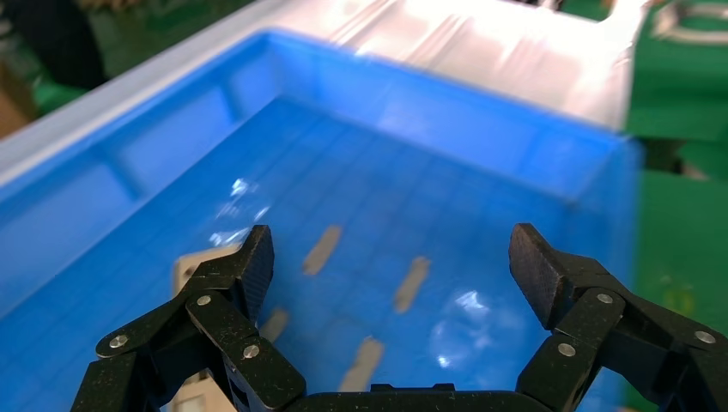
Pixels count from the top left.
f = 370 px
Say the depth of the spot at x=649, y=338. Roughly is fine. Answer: 10 centimetres.
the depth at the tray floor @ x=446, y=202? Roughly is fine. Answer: 33 centimetres.
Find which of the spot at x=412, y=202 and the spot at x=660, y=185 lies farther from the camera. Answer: The spot at x=660, y=185.
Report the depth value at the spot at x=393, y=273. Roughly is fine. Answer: 28 centimetres.
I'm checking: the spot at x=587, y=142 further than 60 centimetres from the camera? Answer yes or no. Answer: No.
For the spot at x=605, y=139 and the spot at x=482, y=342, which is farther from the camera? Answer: The spot at x=605, y=139.
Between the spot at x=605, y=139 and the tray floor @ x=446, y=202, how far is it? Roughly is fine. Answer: 13 centimetres.
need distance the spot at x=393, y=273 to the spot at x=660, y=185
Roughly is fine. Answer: 68 centimetres.
